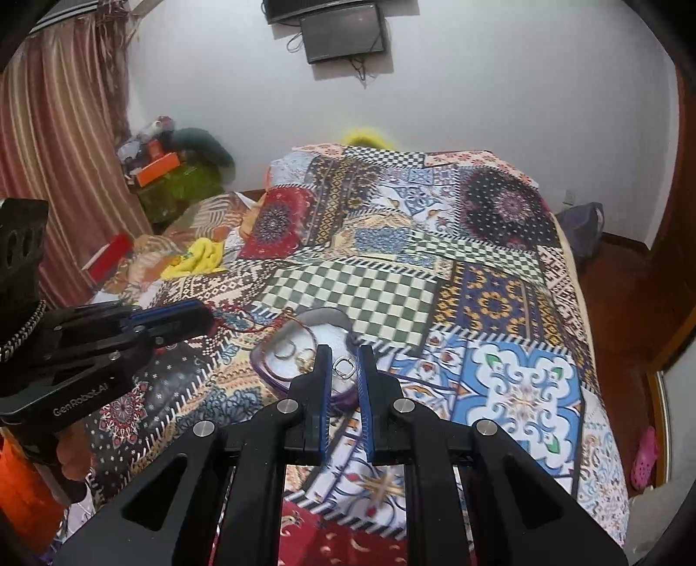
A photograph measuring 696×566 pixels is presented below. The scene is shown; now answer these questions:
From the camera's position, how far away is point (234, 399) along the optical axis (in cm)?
22.5

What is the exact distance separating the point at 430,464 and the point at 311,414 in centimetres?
3.9

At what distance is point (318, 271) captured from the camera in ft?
1.123

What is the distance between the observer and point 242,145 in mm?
1490

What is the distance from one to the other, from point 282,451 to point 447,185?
2.307 feet

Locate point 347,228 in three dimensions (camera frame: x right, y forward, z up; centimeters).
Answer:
(1.6, 53.8, 12.2)

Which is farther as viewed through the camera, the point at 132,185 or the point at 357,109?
the point at 132,185

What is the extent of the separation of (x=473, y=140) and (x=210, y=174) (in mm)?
1631

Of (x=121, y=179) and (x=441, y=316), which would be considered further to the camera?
(x=121, y=179)

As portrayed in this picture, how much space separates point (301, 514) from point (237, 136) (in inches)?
72.90

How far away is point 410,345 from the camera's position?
0.254m

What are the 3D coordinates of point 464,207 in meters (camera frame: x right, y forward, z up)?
(0.297, 0.569, 0.192)

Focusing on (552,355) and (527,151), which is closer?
(552,355)

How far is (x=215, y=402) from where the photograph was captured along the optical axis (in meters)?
0.222

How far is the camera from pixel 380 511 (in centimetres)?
13.5

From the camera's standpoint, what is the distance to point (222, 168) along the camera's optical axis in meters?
1.615

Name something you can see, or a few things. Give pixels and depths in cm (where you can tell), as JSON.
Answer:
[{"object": "striped curtain", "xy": [57, 144]}, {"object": "dark wall-mounted screen", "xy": [343, 34]}, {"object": "clear jewelry dish", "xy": [300, 335]}, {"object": "patchwork-print bedspread", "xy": [500, 304], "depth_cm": 27.6}, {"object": "red cord bracelet", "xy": [244, 325]}, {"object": "yellow cloth", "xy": [200, 257], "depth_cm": 63.8}]

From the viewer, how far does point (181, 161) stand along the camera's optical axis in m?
1.302
